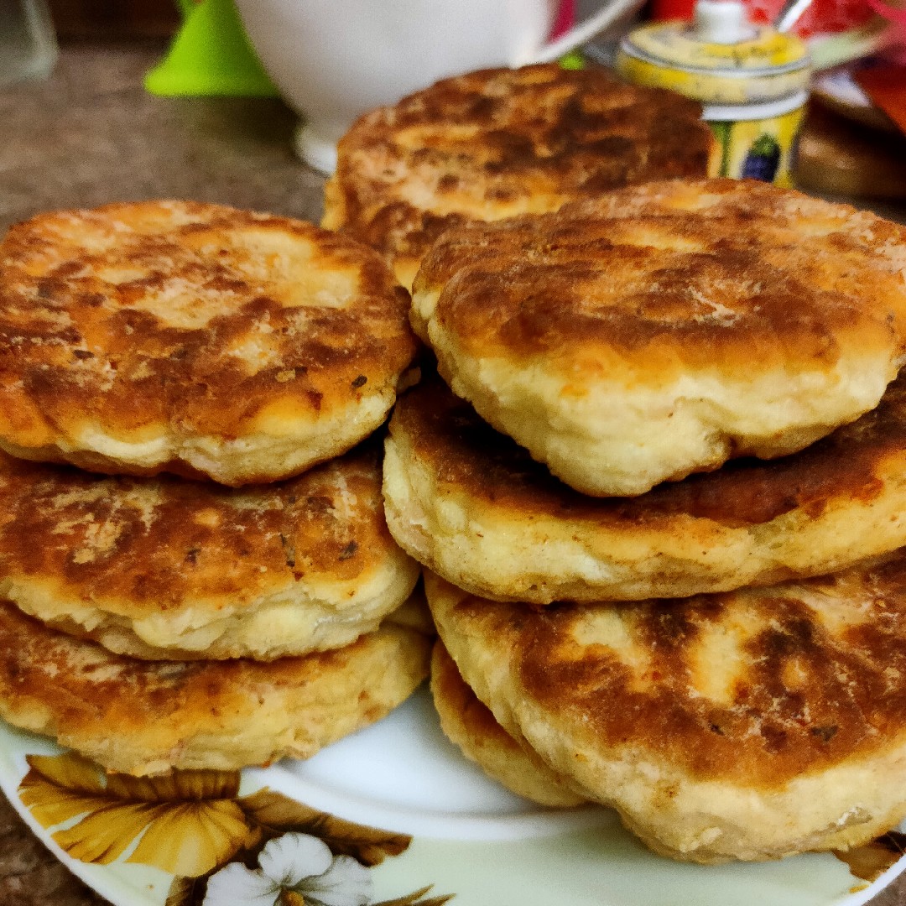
In camera coordinates, the fried cheese pancake at (504, 153) has a depth of 29.7 centimetres.
The physical length of the fried cheese pancake at (504, 153) comes to roughly 8.5 centimetres.
